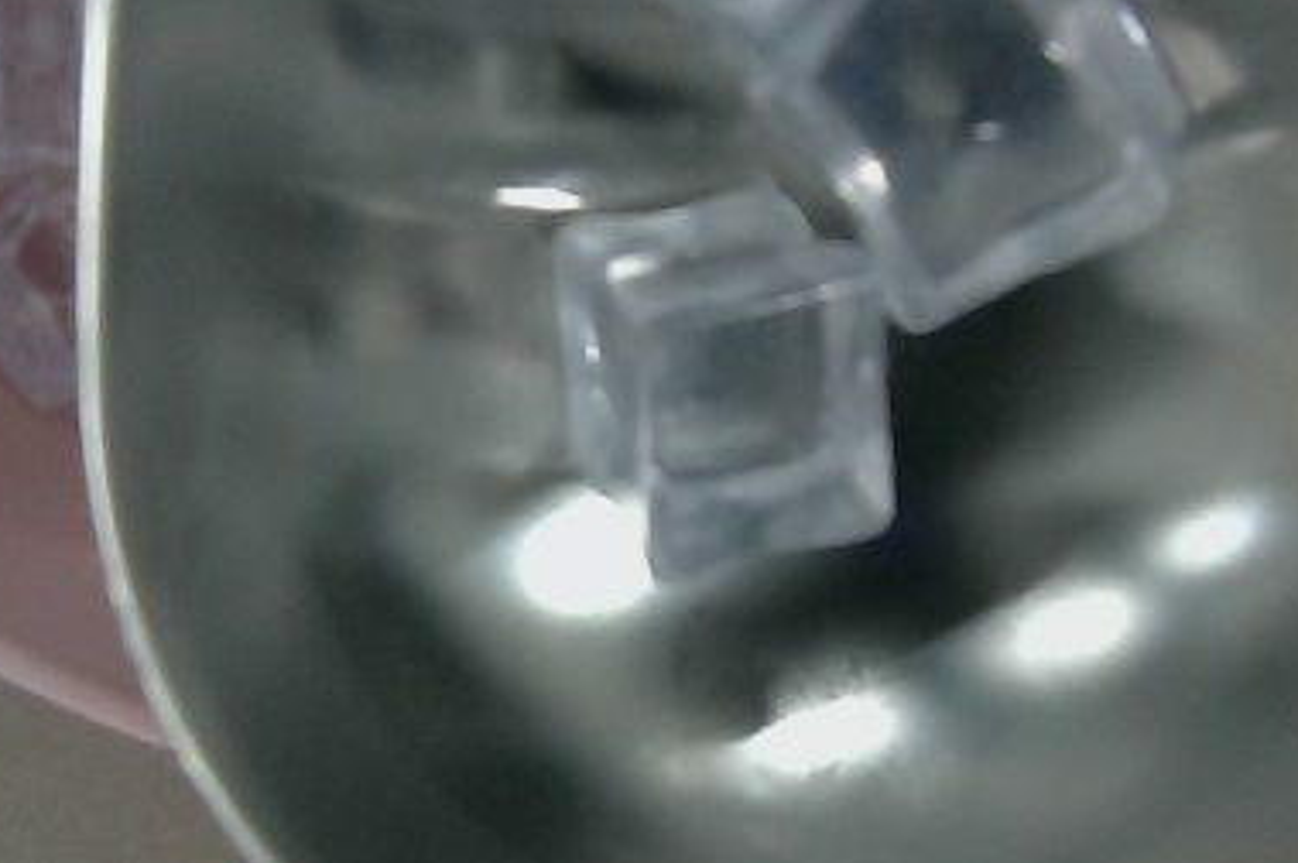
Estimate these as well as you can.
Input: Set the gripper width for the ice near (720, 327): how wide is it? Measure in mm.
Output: 23 millimetres.
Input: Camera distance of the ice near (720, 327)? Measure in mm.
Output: 111 millimetres.
